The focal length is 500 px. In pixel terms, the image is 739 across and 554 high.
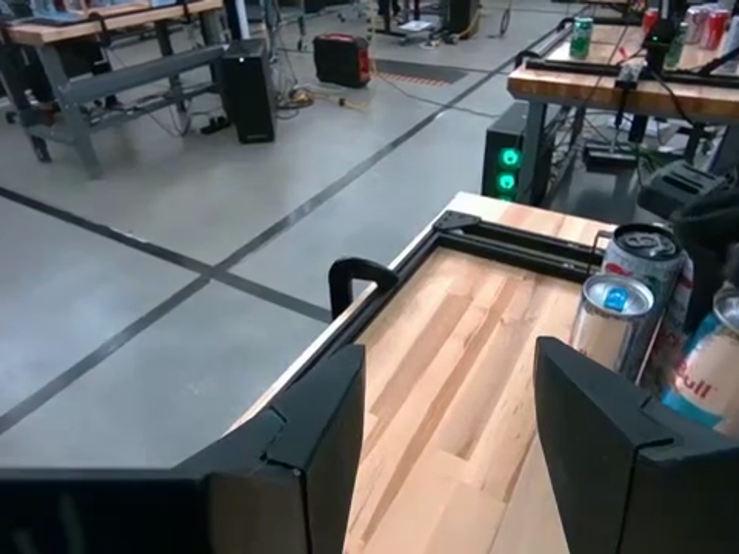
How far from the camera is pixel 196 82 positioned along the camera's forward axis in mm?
4279

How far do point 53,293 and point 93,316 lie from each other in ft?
1.024

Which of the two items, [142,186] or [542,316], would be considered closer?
[542,316]

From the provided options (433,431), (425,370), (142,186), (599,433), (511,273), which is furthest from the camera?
(142,186)

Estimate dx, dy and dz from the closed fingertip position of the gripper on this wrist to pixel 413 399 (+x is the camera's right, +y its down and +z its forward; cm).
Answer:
(3.3, 11.2, 42.8)

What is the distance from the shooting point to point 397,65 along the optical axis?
5221 mm

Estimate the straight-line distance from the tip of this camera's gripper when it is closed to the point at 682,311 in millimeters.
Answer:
364

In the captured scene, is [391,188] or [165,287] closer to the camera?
[165,287]

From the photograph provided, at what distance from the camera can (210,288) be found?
2.203 metres

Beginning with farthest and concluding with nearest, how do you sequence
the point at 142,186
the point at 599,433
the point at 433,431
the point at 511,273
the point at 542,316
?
1. the point at 142,186
2. the point at 511,273
3. the point at 542,316
4. the point at 433,431
5. the point at 599,433

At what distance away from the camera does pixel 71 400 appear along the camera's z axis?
1.718 metres

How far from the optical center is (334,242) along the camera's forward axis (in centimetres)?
245.8

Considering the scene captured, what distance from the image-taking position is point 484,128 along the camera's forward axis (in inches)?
143.30

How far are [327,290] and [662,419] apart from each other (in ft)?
6.872

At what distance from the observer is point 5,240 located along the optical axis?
264.8 cm

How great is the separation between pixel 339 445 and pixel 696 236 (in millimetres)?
288

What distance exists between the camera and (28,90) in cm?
358.4

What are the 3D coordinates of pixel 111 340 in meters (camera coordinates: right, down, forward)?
(-0.993, 0.247, 1.961)

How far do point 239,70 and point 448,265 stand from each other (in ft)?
10.160

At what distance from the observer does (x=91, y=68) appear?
11.182ft

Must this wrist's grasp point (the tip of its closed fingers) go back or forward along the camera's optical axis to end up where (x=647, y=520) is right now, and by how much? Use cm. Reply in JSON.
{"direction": "back", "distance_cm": 4.6}

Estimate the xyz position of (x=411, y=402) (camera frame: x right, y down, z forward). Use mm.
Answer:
(46, 135, 532)

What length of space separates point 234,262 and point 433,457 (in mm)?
2028

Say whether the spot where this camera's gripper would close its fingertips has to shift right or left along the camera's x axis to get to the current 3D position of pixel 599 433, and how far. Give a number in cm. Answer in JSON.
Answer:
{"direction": "right", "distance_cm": 2.0}

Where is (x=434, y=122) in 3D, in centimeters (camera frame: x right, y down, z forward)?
(50.1, -117.5, 377.5)

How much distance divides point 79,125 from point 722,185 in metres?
3.626

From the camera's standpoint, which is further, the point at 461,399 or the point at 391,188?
the point at 391,188
